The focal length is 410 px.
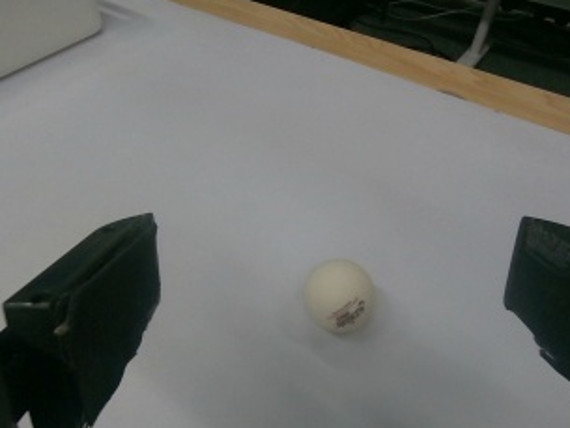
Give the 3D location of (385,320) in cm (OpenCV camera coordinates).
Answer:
(6.0, 6.3, 24.0)

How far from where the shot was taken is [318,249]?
27.4 cm

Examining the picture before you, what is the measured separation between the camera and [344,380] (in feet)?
0.72

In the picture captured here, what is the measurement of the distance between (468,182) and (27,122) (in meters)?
0.38

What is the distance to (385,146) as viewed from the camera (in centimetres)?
34.1

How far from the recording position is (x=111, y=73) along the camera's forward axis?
0.41 meters

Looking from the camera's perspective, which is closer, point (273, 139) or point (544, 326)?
point (544, 326)

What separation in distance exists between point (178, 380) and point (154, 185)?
150 millimetres

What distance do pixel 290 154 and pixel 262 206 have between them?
60 millimetres

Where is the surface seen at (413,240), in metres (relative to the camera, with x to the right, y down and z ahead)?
(0.089, 0.018, 0.278)

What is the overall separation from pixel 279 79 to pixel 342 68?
0.07 metres

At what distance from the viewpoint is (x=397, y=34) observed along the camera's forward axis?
5.726ft

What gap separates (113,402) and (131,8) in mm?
477

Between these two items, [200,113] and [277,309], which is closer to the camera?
[277,309]

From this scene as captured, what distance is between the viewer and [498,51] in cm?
170.0

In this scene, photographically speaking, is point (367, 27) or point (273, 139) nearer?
point (273, 139)

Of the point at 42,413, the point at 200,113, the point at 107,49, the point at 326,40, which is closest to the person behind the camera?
the point at 42,413

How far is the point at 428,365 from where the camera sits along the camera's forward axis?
223 mm

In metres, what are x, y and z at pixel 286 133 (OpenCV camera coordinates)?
(0.002, -0.070, 0.351)

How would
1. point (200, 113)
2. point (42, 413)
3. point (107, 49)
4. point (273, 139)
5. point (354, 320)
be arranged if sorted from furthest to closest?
point (107, 49)
point (200, 113)
point (273, 139)
point (354, 320)
point (42, 413)

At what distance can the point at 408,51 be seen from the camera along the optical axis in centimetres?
48.0

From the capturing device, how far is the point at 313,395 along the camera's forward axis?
214 millimetres

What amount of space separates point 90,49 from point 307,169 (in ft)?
0.98
